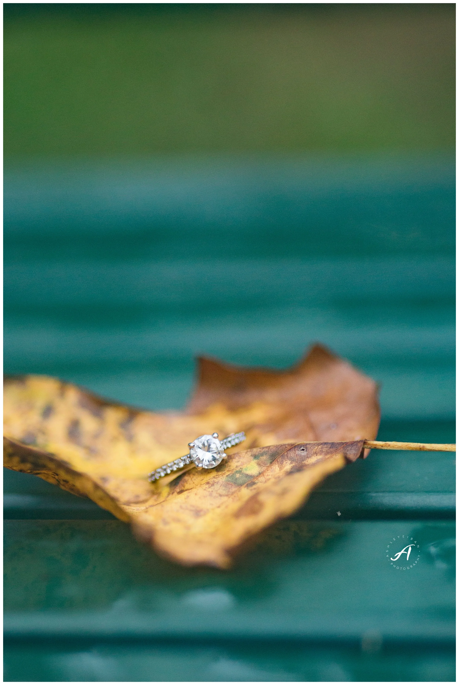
How far is the engagement ring from where the picture was taken? 5.6 in.
Compare the depth of the surface at (230, 545) and the surface at (163, 421); which is closer to the camera? The surface at (230, 545).
10 in: is the surface at (38, 571) farther than that from the camera? (Y/N) N.
Looking at this photo, what's the depth of the dried leaf at (152, 441)? 6.1 in.
please estimate depth for the surface at (76, 551) 5.4 in.
what is distance between the engagement ring at (200, 454) and the surface at (163, 421) 0.9 in.
